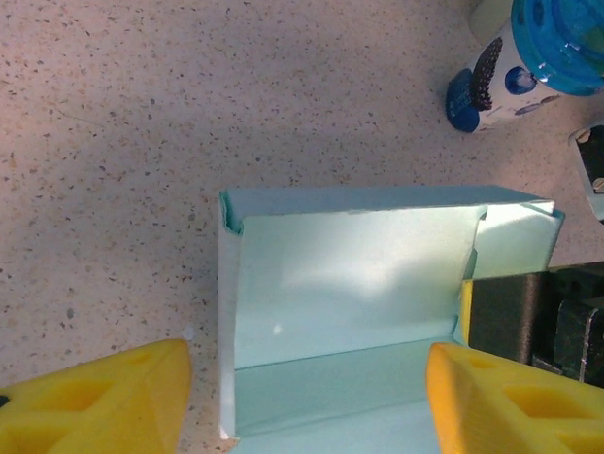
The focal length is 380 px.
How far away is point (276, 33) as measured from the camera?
0.30 metres

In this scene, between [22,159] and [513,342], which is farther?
[22,159]

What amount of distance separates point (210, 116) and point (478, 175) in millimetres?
239

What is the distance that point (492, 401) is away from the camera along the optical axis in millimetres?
63

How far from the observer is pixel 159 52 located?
0.864 feet

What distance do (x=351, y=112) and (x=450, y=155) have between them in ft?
0.33

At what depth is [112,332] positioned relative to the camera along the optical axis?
20.9 cm

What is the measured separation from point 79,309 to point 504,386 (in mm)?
211

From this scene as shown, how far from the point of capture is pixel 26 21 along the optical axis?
0.24 m

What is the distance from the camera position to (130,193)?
0.23 m

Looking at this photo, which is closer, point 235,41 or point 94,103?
point 94,103

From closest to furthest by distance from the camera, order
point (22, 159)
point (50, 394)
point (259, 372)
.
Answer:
point (50, 394) < point (259, 372) < point (22, 159)

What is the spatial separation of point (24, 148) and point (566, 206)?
454 millimetres

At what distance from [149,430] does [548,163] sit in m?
0.43

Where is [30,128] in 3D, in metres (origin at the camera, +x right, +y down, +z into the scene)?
(-0.161, -0.058, 0.221)

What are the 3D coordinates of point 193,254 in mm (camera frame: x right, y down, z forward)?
(-67, 17, 236)

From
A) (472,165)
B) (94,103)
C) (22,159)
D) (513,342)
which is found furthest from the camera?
(472,165)

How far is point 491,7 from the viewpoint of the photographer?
373 millimetres

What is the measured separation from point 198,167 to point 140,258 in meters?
0.07

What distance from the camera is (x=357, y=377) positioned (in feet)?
0.64

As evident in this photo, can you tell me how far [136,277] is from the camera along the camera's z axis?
221 millimetres

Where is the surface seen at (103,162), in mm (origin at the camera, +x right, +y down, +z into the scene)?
(-122, -39, 231)

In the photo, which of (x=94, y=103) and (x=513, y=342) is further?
(x=94, y=103)
